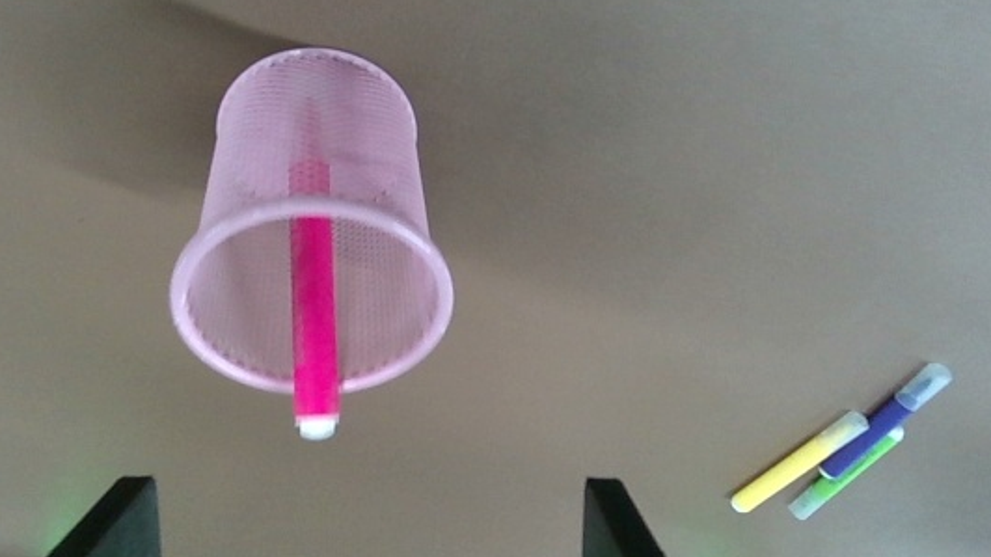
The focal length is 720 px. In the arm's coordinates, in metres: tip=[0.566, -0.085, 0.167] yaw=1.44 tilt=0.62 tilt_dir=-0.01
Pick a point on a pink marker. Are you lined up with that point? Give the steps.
Pink marker: at (313, 302)
Going straight down, the gripper lands at: (352, 123)
Error right in the picture ≈ -0.017 m
Error up in the picture ≈ -0.011 m
Picture right, in the arm's axes = (cos(yaw), sin(yaw)) = (cos(1.44), sin(1.44)) = (0.130, 0.991)
Picture up, in the arm's axes = (-sin(yaw), cos(yaw)) = (-0.991, 0.130)
Move = error right × picture right + error up × picture up = -0.017 × (0.130, 0.991) + (-0.011) × (-0.991, 0.130) = (0.009, -0.018) m
New position = tip + move = (0.566, -0.085) + (0.009, -0.018) = (0.575, -0.103) m
Distance to move = √(0.009² + (-0.018)²) = 0.02012 m
Lined up (within 0.02 m)? 0.02012 ≥ 0.02, so no
